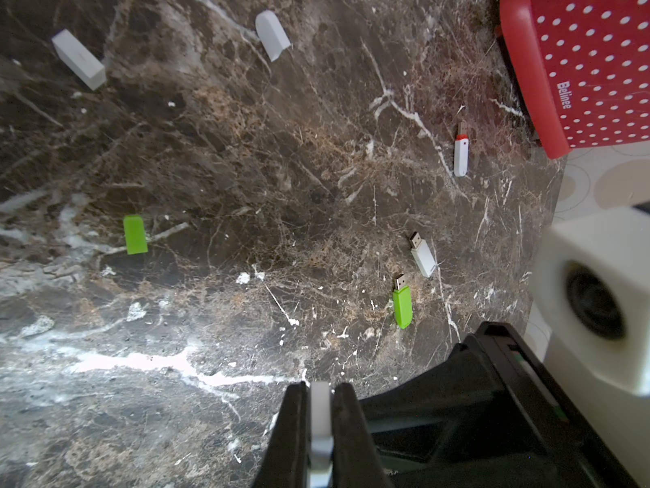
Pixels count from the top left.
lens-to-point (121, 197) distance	13.9cm
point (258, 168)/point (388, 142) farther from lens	Point (388, 142)
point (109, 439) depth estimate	15.1cm
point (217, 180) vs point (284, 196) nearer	Point (217, 180)
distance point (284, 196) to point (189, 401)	14.2cm
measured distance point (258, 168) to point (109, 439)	17.3cm
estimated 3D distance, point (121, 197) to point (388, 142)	20.9cm
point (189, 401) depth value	17.5cm
